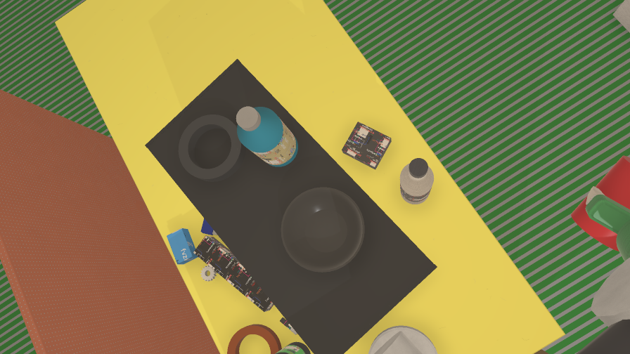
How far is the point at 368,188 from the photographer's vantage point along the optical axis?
963 mm

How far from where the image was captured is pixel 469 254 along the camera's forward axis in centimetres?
90.0

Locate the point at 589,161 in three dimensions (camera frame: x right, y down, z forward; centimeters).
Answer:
(107.1, -6.2, 176.0)

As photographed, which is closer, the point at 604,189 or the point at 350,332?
the point at 604,189

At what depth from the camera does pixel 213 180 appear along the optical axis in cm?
74.7

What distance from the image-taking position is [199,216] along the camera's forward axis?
1.024 meters

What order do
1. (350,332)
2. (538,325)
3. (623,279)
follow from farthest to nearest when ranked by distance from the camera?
(538,325) > (350,332) > (623,279)

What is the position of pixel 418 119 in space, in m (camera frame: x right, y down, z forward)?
(0.438, -0.244, 1.919)

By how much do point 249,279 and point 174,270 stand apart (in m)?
0.815

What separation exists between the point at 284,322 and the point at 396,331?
230 millimetres

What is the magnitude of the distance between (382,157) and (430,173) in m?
0.189

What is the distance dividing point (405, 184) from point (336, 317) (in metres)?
0.266

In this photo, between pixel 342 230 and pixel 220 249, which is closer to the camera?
pixel 342 230

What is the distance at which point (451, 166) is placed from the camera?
185.6 centimetres

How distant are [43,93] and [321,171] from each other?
2159mm

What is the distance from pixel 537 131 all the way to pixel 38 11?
8.390 feet

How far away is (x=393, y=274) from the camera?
67.1 centimetres

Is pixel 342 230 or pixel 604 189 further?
pixel 342 230

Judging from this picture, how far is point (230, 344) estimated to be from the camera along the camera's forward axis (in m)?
0.931

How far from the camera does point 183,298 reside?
1578 mm

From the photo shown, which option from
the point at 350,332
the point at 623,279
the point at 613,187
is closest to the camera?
the point at 623,279

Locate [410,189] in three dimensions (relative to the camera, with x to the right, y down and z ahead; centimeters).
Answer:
(17.0, 2.3, 79.8)

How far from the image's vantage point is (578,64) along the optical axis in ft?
6.029
